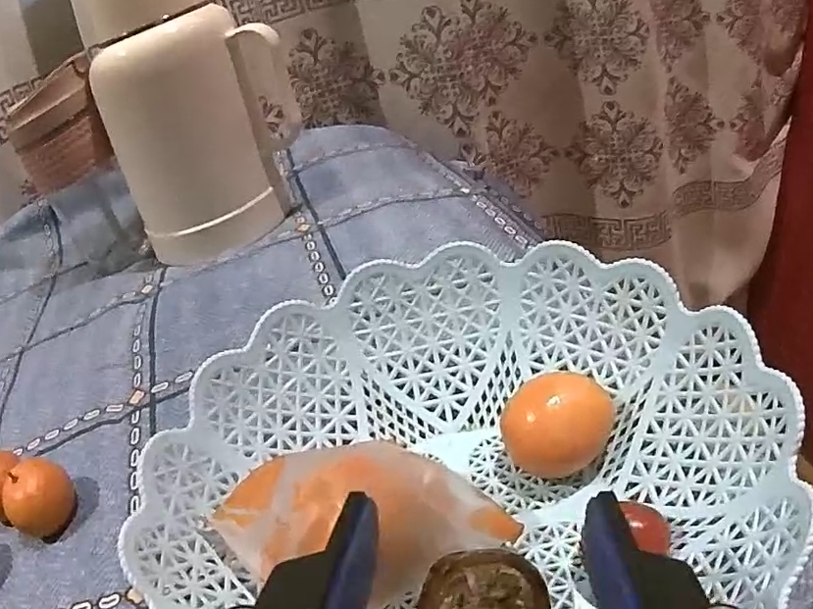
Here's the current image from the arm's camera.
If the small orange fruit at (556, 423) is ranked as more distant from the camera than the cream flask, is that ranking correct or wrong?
wrong
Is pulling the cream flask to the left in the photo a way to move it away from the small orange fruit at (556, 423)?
yes
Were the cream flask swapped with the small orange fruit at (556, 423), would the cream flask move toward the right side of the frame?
yes
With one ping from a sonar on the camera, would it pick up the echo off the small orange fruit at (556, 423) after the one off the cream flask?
no
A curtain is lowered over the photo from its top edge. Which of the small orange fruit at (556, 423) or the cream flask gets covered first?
the cream flask
